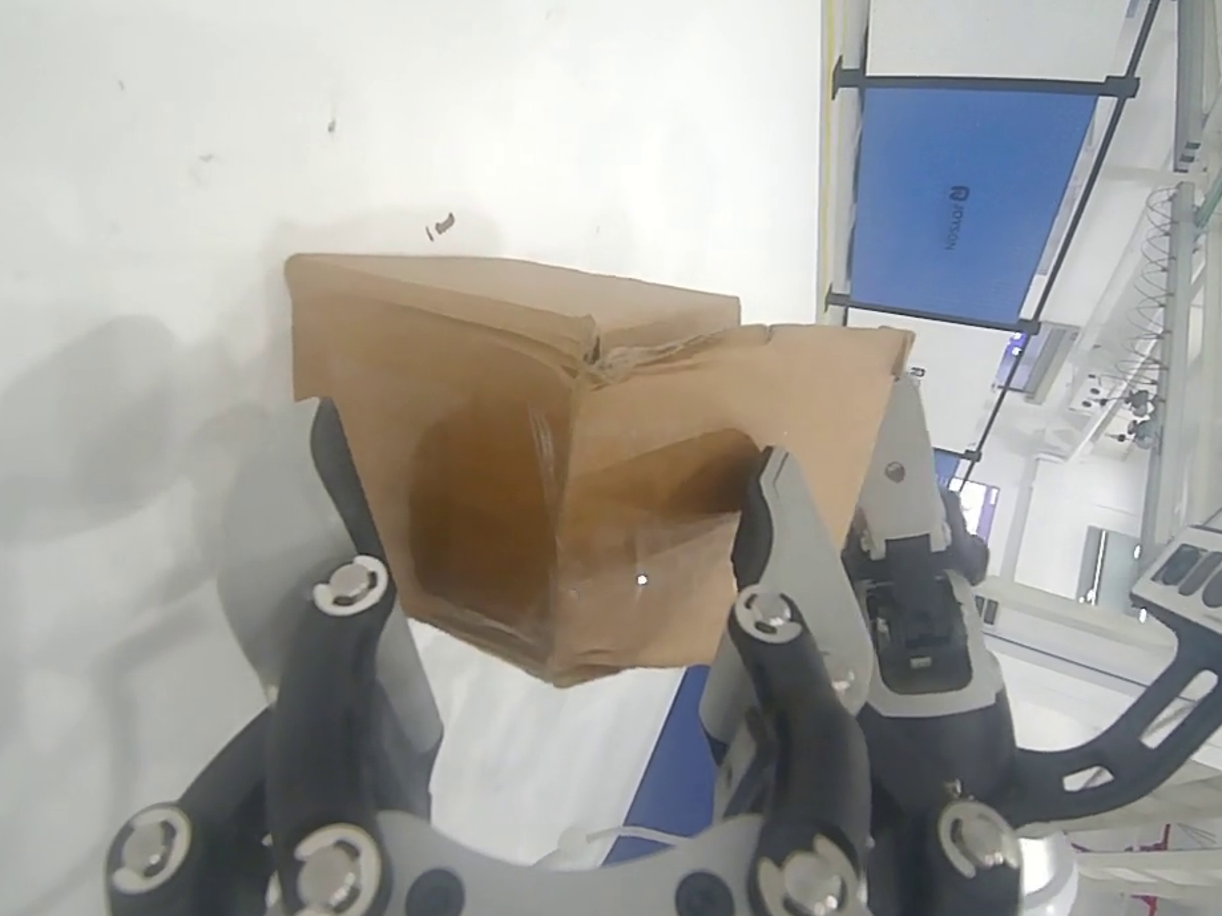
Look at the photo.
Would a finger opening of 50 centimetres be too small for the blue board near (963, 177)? yes
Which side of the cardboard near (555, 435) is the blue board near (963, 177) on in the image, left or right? right
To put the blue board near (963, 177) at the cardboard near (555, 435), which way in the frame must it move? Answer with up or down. down
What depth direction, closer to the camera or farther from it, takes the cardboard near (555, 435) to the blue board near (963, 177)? farther
